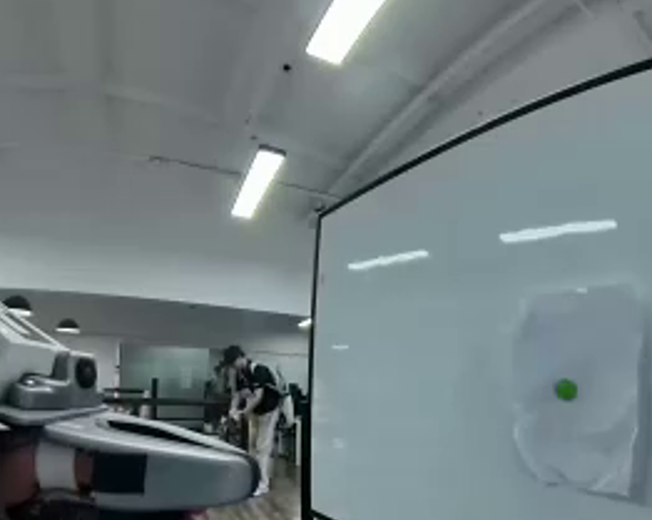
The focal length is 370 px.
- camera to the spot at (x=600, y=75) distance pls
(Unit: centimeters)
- Roughly 55.2 cm.
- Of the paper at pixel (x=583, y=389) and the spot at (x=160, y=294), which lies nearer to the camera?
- The paper at pixel (x=583, y=389).
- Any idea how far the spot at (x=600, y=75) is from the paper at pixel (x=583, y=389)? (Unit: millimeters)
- Roughly 546 mm.
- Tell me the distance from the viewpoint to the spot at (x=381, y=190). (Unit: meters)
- Roughly 0.989 m.
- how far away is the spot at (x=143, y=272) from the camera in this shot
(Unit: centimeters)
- Roughly 445.3 cm.
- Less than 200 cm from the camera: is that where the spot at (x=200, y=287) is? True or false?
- False.
